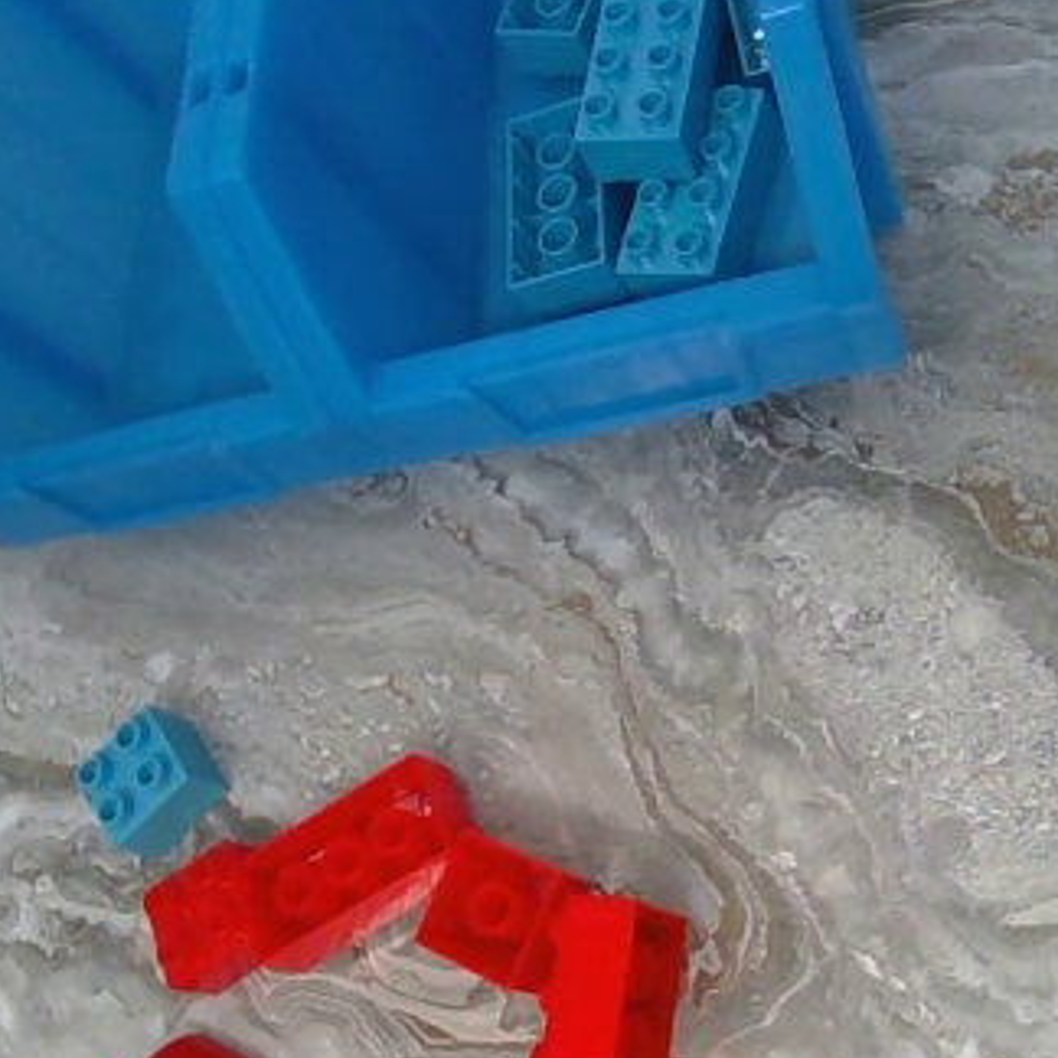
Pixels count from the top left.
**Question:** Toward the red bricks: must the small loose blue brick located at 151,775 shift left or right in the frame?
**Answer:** right

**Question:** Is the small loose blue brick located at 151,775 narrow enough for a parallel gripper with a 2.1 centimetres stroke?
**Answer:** no

